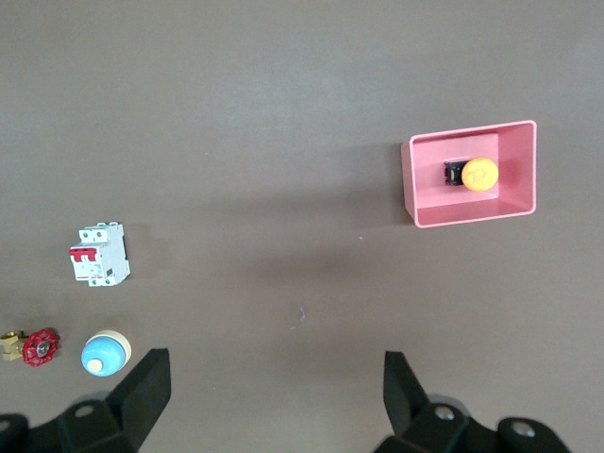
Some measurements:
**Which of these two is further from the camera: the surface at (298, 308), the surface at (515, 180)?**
surface at (298, 308)

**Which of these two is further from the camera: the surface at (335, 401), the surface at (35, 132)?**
surface at (335, 401)

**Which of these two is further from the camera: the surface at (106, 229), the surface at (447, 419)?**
surface at (106, 229)

